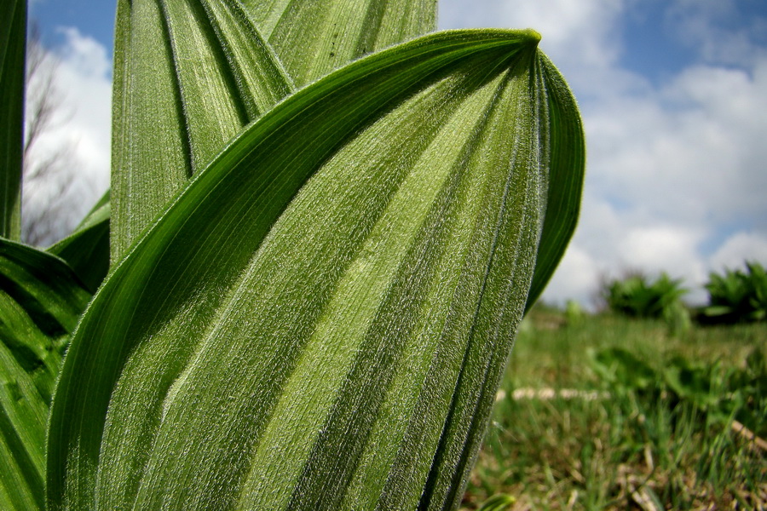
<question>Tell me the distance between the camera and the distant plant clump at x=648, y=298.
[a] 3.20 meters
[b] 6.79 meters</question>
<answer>[a] 3.20 meters</answer>
